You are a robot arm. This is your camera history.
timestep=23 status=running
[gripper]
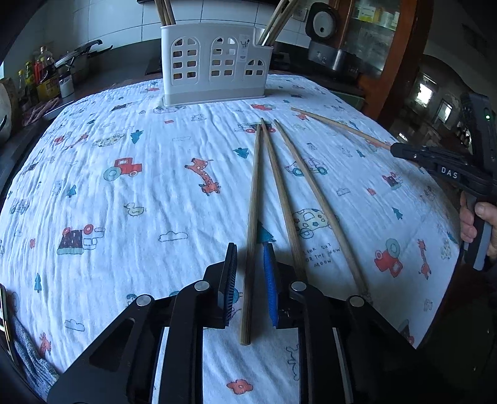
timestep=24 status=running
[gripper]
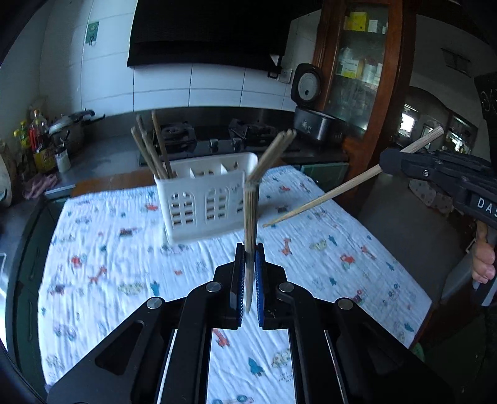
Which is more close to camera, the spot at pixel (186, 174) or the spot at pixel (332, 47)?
The spot at pixel (186, 174) is closest.
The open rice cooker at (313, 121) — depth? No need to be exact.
Roughly 39 in from the viewpoint.
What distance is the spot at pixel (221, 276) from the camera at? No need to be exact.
Close to 4 in.
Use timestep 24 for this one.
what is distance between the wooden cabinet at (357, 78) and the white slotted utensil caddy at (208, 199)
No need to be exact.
It comes to 49 in.
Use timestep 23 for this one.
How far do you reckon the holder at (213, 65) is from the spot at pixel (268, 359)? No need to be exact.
Close to 14 in.
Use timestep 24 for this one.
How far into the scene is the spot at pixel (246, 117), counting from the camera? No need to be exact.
Maybe 45 in.
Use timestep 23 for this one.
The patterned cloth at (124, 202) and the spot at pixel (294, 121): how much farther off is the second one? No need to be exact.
The spot at pixel (294, 121) is 5 in farther back.
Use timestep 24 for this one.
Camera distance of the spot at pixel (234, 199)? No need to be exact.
14 in from the camera.
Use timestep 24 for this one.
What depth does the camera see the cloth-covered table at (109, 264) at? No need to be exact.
The camera is 11 in from the cloth-covered table at (109, 264).
